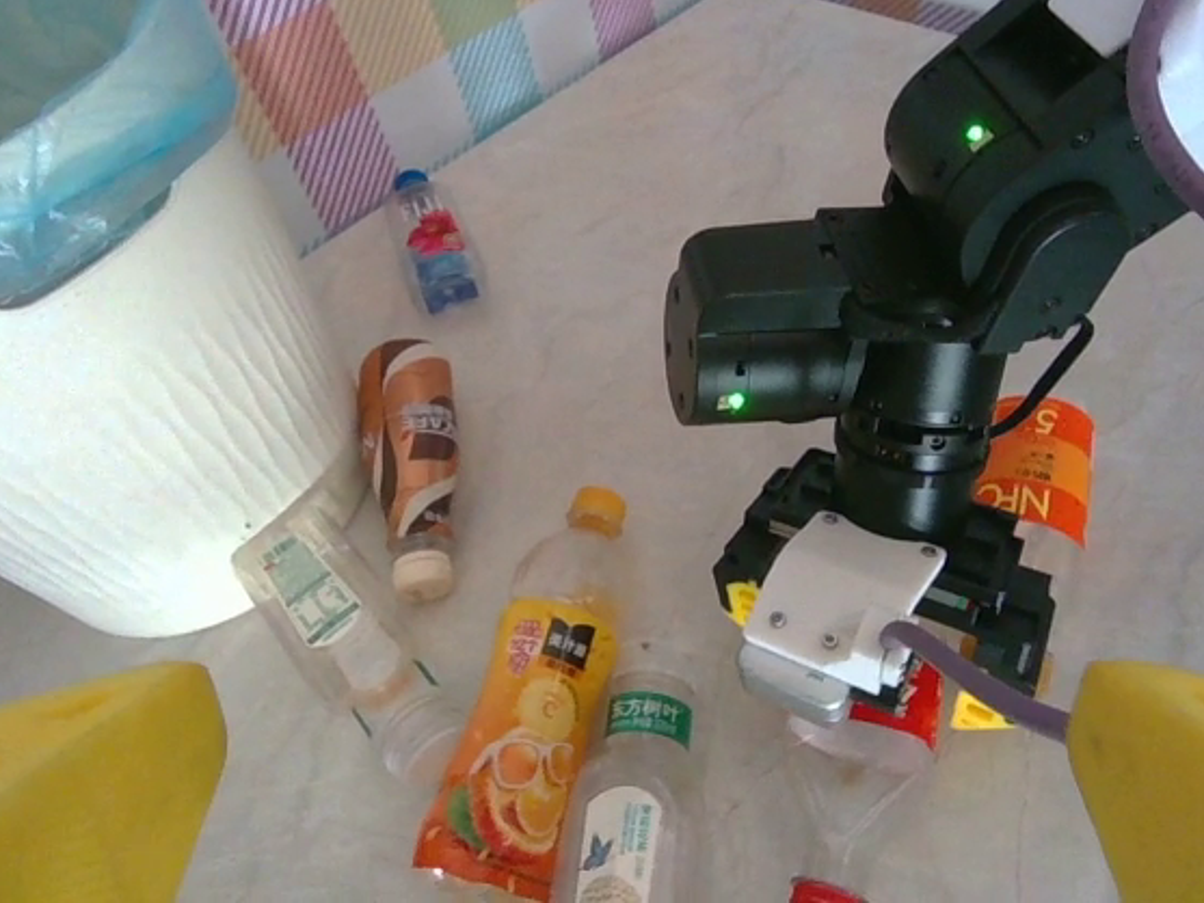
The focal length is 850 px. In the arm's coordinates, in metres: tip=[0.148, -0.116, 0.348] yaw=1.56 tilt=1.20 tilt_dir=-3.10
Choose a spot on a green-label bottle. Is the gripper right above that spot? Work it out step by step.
Green-label bottle: at (619, 817)
Going straight down, the gripper lands: below the image
Error right in the image: about -0.048 m
Error up in the image: about 0.065 m
Image right, in the arm's axes = (cos(yaw), sin(yaw)) = (cos(1.56), sin(1.56)) = (0.011, 1.000)
Image up, in the arm's axes = (-sin(yaw), cos(yaw)) = (-1.000, 0.011)
Move = error right * image right + error up * image up = -0.048 * (0.011, 1.000) + 0.065 * (-1.000, 0.011) = (-0.066, -0.047) m
New position = tip + move = (0.148, -0.116) + (-0.066, -0.047) = (0.082, -0.163) m
Length of the move = sqrt((-0.066)^2 + (-0.047)^2) = 0.081 m
Lined up (within 0.02 m)? 0.081 >= 0.02, so no
